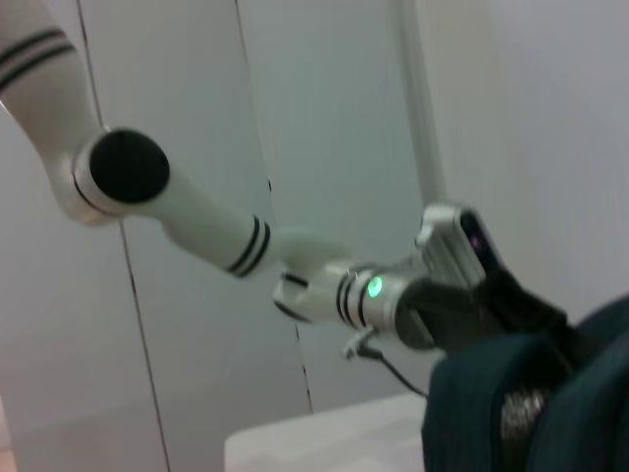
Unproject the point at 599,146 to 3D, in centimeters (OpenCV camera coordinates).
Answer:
(39.0, -12.2, 82.4)

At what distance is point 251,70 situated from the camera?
1544 millimetres

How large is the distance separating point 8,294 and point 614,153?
1406mm

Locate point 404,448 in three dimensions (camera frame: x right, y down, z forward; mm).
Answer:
(91, 215, 607)

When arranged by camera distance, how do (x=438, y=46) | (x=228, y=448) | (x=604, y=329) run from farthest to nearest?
(x=438, y=46) → (x=228, y=448) → (x=604, y=329)

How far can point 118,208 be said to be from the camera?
469mm

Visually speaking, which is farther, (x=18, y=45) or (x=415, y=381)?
(x=415, y=381)

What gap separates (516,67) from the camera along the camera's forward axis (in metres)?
1.007

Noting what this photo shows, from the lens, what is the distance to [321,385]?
1594 millimetres

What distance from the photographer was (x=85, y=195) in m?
0.473

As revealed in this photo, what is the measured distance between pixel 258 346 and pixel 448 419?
1.343 m

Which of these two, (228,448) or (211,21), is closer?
(228,448)

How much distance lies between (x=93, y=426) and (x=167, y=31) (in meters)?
1.033

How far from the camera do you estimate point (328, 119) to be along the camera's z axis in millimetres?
1521

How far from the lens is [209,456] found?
1581 millimetres

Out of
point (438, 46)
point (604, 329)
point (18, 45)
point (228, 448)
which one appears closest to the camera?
point (604, 329)

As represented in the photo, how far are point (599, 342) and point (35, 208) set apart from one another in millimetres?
1509

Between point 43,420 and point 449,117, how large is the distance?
4.102ft

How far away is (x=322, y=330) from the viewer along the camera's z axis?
1579 mm

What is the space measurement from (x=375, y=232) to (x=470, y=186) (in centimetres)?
30.7

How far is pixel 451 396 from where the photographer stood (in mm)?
275

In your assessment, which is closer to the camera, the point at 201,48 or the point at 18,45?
the point at 18,45

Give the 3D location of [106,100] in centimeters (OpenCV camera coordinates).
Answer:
(-53.3, -34.7, 155.4)
